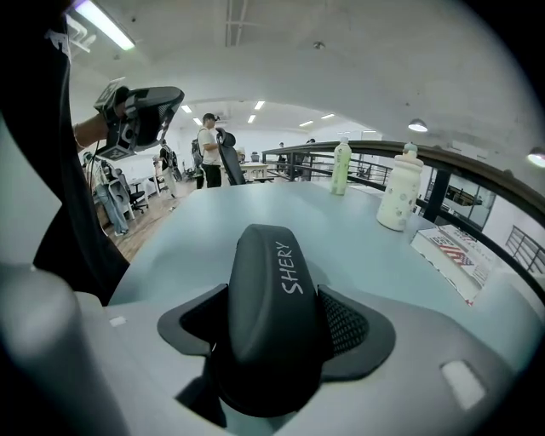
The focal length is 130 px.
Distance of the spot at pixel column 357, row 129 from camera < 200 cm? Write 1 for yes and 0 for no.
0
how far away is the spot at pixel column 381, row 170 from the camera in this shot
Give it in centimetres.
roughly 447.7 cm
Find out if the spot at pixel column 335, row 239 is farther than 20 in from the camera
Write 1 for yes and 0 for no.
0
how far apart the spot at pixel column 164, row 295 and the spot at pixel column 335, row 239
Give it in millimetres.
roughly 284 mm
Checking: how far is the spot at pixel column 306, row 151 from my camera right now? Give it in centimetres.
roughly 118.6 cm
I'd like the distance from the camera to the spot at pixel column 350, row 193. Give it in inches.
roughly 20.6 in
